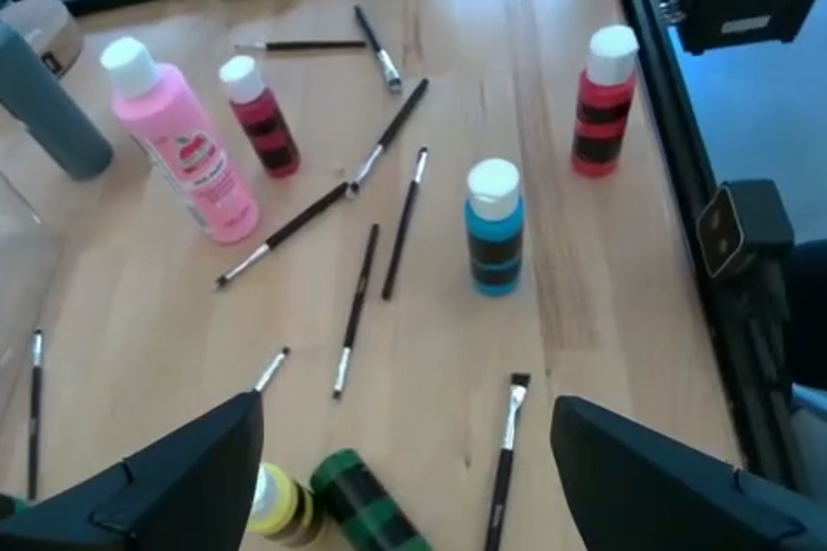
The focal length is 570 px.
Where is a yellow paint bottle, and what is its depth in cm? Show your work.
Position in the image: (287, 516)
Endpoints: (275, 541), (296, 484)
Apparent size = sqrt((296 - 275)**2 + (541 - 484)**2) = 61 px
Physical size ~ 3.1 cm
Distance = focal length * physical size / apparent size = 570 * 3.1 / 61 = 29.0 cm
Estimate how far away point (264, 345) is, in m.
0.41
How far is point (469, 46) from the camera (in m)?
0.51
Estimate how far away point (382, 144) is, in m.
0.47
